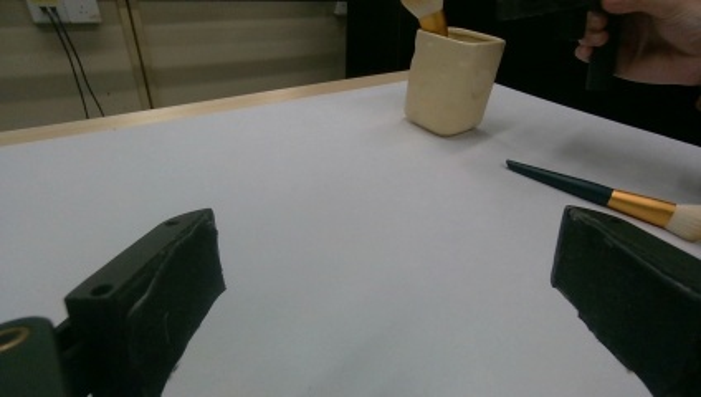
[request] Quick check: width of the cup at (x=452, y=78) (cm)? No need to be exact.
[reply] 10 centimetres
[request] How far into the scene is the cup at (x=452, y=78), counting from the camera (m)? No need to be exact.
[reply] 0.39 metres
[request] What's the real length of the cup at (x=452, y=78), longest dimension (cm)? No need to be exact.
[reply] 14 centimetres
